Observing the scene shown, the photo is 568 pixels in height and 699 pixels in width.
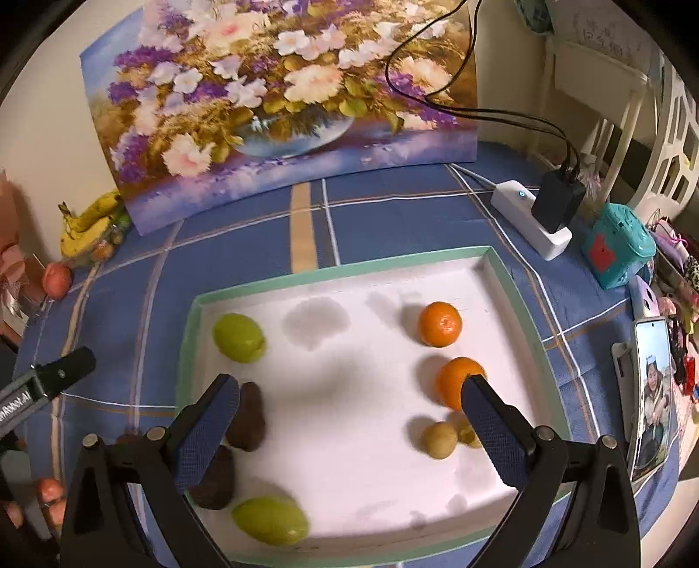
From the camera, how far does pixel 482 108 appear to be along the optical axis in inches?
13.78

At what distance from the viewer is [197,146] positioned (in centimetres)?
28.9

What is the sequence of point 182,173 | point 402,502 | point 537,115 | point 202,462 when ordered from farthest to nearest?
point 537,115 → point 182,173 → point 402,502 → point 202,462

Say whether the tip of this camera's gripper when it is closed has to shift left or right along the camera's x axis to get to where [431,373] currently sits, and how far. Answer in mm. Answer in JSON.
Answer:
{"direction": "right", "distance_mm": 64}

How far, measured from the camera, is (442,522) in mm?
134

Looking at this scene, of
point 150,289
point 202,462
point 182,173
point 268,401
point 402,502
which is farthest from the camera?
point 182,173

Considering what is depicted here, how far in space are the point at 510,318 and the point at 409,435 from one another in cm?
13.3

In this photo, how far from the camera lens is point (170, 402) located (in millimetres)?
203

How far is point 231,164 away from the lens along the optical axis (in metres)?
0.32

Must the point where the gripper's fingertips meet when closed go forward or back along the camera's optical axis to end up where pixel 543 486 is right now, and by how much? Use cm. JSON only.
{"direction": "back", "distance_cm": 8.8}

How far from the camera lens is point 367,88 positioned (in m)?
0.27

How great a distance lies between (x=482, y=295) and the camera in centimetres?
23.0

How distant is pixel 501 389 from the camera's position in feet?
0.60

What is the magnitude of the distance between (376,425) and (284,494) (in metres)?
0.09

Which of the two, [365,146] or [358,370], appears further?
[365,146]

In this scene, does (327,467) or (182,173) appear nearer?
(327,467)

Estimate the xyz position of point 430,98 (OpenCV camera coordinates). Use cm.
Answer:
(11.5, -28.3, 28.4)

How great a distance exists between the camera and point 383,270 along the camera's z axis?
0.776 ft

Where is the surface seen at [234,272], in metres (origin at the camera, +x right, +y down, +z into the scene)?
(-0.125, -0.031, 0.275)

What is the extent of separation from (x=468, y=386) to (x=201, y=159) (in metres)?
0.41

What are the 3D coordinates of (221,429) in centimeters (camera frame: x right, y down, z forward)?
(-4.7, 4.8, 8.4)

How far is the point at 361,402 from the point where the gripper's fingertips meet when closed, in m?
0.08

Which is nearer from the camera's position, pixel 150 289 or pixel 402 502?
pixel 402 502

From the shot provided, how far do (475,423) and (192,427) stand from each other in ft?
0.33

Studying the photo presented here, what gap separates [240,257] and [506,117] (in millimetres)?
537

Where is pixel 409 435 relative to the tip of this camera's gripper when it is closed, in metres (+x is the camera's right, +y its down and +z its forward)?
(0.043, 0.062, 0.046)

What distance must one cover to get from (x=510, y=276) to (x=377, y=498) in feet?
0.68
